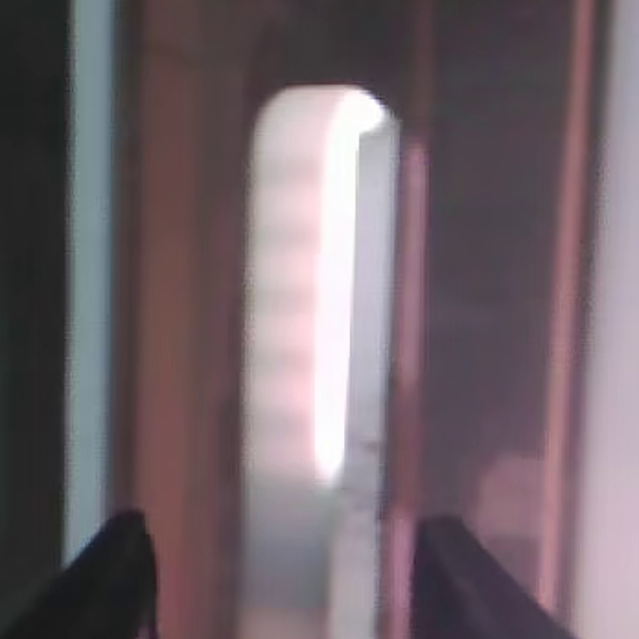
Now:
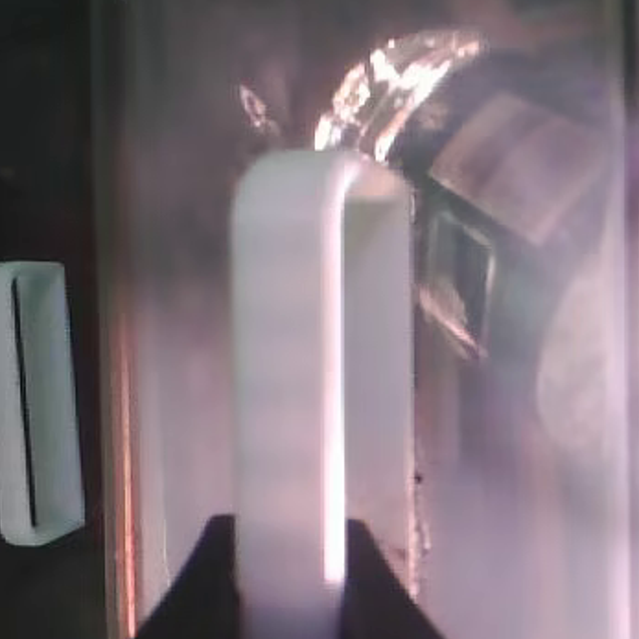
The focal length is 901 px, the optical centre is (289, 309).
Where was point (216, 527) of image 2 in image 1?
on the gripper
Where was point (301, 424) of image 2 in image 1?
moved
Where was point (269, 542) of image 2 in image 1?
moved
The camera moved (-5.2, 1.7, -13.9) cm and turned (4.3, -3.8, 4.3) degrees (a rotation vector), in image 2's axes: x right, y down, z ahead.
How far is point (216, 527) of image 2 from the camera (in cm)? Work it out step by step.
Same point in image 1: it moves with the camera, so can't triangulate
Depth by eye ≈ 10.8 cm
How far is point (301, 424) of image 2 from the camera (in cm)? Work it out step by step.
Same point in image 1: it moved, so can't triangulate
Depth by eye ≈ 9.2 cm
